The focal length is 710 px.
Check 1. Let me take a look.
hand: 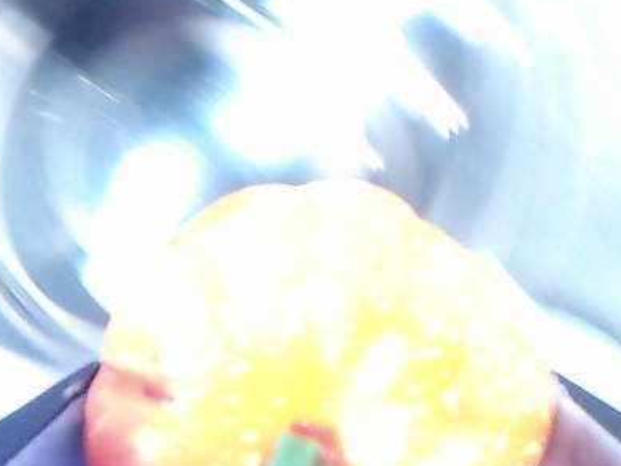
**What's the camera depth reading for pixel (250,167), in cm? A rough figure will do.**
35 centimeters

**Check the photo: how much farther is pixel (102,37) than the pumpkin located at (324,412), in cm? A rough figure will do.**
24 centimeters

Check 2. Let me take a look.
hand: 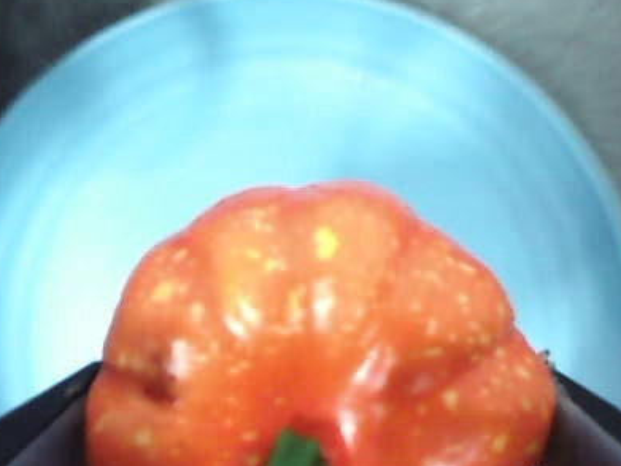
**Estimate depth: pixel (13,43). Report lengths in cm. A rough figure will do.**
24 centimeters

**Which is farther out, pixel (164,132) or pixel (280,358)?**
Pixel (164,132)

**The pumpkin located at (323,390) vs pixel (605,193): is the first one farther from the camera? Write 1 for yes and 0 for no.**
0

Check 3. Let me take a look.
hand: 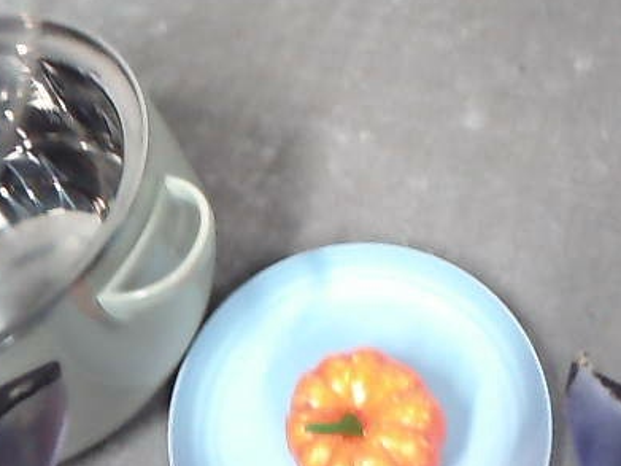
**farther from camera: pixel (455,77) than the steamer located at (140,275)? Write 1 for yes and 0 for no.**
1

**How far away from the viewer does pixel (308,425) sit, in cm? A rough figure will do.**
34 centimeters

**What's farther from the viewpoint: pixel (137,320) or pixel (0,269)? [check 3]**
Pixel (0,269)

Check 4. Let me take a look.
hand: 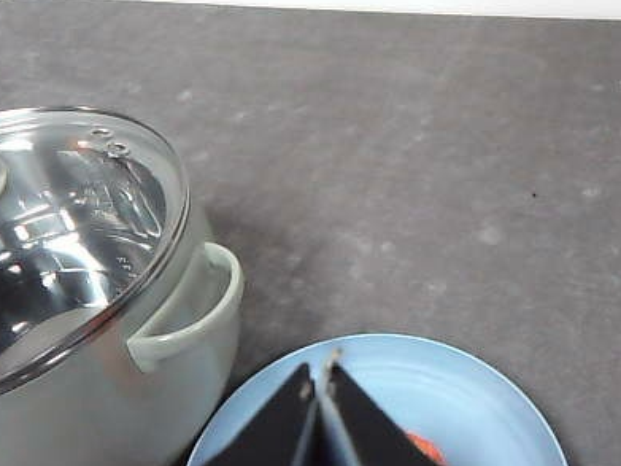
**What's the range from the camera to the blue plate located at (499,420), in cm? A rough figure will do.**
40 centimeters

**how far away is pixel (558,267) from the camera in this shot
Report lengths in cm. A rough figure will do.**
49 centimeters

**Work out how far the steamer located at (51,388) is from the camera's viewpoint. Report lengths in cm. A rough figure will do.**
32 centimeters

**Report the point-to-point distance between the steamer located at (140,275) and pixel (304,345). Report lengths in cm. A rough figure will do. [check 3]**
12 centimeters

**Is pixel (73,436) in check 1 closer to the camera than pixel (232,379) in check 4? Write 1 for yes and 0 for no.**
1

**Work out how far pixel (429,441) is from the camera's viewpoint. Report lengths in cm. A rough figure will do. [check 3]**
33 centimeters

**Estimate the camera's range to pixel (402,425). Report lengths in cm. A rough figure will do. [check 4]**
41 centimeters

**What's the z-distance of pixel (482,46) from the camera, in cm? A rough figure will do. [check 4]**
72 centimeters

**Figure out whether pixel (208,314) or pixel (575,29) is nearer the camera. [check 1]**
Pixel (208,314)

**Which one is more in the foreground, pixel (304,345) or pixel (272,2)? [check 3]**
Pixel (304,345)

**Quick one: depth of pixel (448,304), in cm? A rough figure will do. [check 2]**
11 centimeters

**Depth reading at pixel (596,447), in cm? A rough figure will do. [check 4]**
39 centimeters

